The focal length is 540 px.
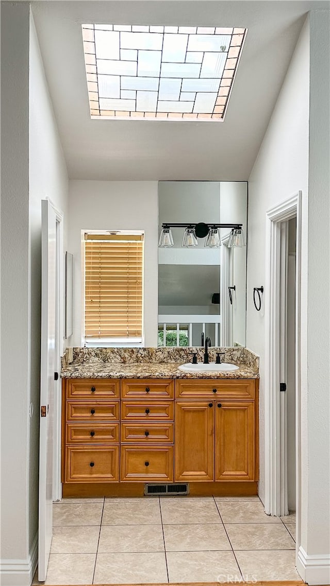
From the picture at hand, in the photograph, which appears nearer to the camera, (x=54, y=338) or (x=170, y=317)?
(x=54, y=338)

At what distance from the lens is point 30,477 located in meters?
2.83

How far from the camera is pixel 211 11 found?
2801 mm

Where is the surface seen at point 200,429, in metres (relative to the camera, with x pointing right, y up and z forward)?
(0.26, -1.00, 3.91)

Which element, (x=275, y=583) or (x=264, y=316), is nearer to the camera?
(x=275, y=583)

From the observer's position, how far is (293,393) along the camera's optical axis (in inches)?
146

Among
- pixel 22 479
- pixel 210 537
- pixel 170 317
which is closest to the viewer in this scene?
pixel 22 479

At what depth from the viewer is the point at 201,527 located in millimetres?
3400

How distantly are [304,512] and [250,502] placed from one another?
3.59ft

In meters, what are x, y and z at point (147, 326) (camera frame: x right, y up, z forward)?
(-0.15, -0.28, 4.49)

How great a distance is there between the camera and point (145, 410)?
3906 mm

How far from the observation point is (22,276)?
2.74 metres

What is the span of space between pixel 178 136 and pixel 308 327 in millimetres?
1836

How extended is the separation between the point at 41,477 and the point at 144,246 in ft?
7.34

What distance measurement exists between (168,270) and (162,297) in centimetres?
23

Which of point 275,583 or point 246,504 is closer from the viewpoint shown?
point 275,583

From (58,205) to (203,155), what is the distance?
119cm

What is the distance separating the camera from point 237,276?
4.47 metres

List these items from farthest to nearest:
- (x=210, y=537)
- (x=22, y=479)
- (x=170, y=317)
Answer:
(x=170, y=317), (x=210, y=537), (x=22, y=479)

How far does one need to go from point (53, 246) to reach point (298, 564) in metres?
2.20

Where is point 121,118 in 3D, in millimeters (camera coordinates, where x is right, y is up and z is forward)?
(-297, 1204, 3691)

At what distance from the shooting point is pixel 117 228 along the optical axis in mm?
4477

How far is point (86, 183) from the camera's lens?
4.46m
